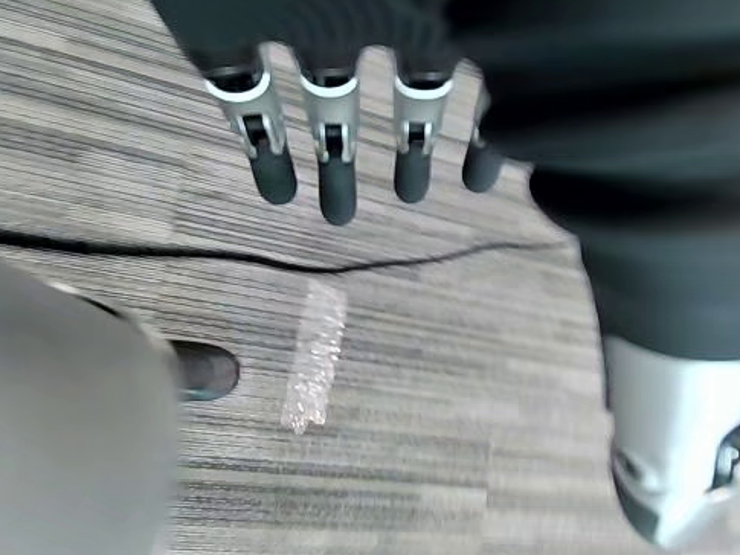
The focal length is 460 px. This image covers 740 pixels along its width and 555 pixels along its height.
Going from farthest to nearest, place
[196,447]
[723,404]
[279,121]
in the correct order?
1. [196,447]
2. [279,121]
3. [723,404]

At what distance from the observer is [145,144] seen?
60.4 centimetres

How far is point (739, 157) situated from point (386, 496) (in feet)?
2.030

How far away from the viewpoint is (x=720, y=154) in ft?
0.227

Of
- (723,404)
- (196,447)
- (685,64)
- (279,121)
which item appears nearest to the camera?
(685,64)

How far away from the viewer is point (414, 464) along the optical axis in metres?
0.618

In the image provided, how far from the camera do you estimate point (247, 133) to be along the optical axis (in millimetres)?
151

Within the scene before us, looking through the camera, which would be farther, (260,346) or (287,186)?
(260,346)

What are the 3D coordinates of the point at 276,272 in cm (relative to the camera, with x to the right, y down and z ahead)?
(-12.1, -0.7, 61.2)

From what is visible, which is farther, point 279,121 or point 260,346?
point 260,346

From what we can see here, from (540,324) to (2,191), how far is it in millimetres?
720

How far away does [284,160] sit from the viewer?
0.166 meters

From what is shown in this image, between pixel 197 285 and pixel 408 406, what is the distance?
31.7cm

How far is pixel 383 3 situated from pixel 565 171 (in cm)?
4.8

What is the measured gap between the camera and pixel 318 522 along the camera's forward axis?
581 millimetres

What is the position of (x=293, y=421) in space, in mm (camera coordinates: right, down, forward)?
(-97, 184, 589)

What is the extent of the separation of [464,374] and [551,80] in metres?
0.617

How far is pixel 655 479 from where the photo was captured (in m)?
0.137

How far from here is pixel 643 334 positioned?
109 mm

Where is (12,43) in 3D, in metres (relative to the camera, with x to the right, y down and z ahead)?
(-0.431, -0.283, 0.581)

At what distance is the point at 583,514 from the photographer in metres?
0.671

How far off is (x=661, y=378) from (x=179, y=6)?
0.131 meters

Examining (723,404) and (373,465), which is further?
(373,465)
